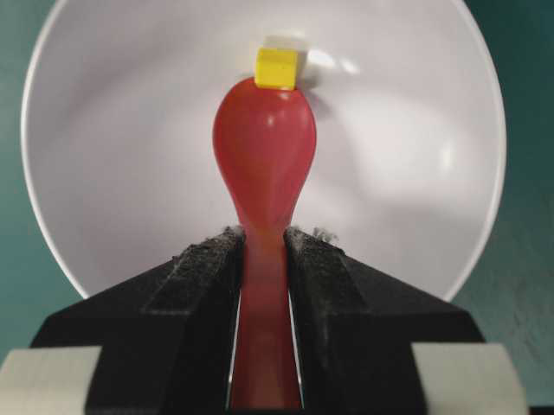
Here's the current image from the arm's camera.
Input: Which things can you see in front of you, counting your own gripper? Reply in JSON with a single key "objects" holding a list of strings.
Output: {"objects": ["bowl", "spoon", "small block", "gripper fingers"]}
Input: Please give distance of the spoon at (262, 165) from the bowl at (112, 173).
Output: 6.6 centimeters
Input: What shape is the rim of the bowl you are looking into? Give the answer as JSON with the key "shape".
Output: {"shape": "round"}
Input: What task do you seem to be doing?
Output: I seem to be using a spoon to scoop up or move a small block in a bowl.
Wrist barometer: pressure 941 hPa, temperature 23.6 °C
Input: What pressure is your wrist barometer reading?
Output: 941 hPa
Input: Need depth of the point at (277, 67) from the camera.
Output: 19.2 centimeters
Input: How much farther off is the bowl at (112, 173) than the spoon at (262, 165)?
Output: 3.2 centimeters
